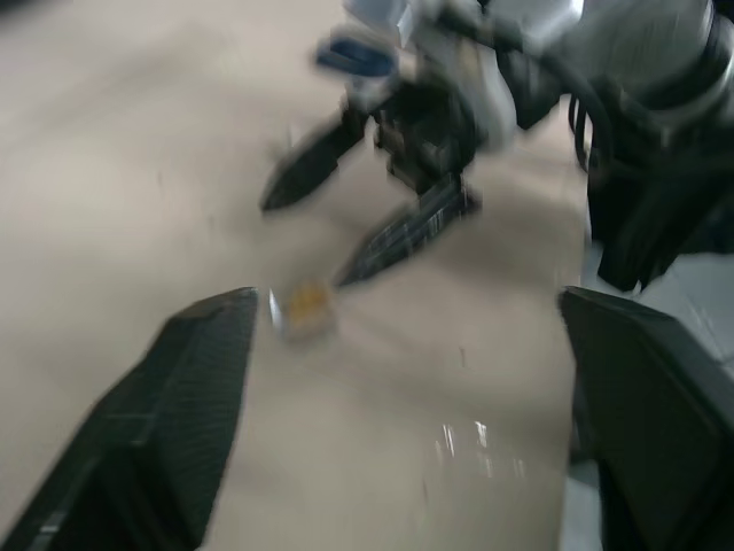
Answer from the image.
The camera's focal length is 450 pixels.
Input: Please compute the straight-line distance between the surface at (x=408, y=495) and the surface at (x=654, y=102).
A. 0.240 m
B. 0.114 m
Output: A. 0.240 m
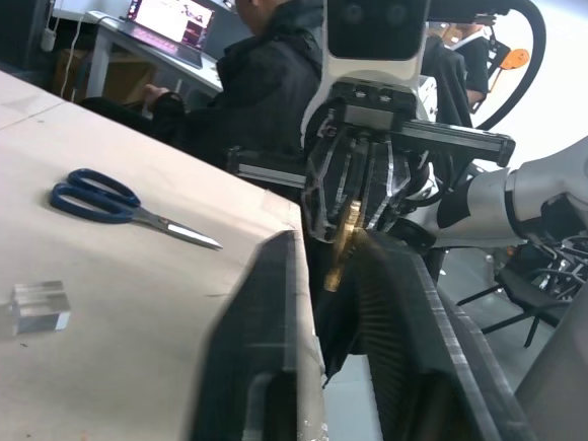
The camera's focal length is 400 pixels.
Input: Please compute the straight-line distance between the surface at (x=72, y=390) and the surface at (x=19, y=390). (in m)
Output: 0.027 m
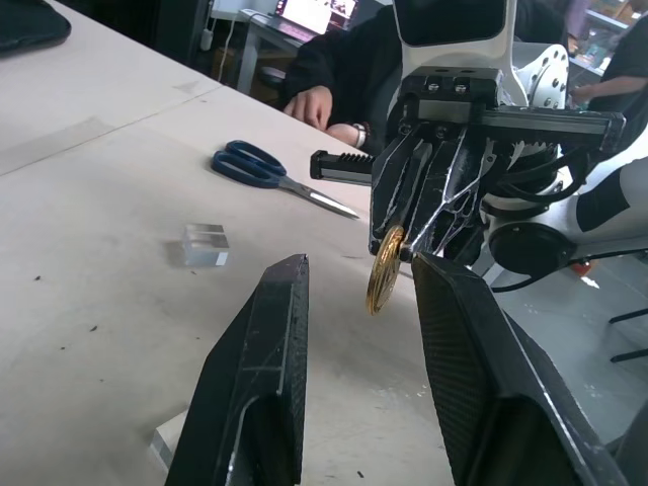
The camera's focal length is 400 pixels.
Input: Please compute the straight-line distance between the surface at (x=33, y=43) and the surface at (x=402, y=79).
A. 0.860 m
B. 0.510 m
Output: B. 0.510 m
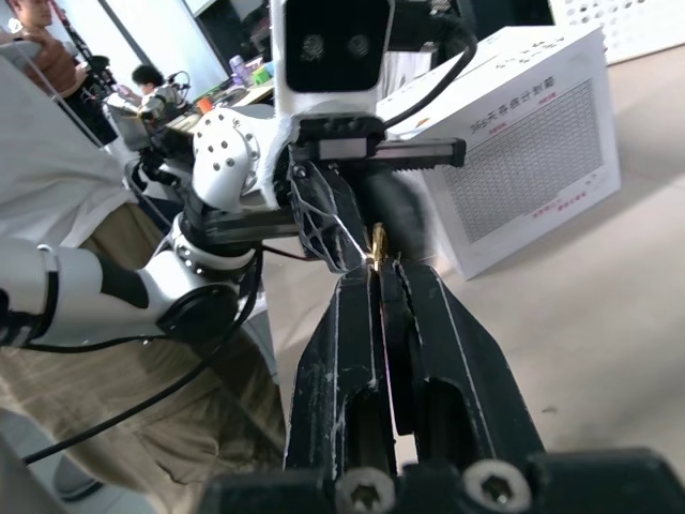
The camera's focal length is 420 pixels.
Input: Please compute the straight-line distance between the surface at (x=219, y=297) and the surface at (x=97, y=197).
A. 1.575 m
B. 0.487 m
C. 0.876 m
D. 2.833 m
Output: B. 0.487 m
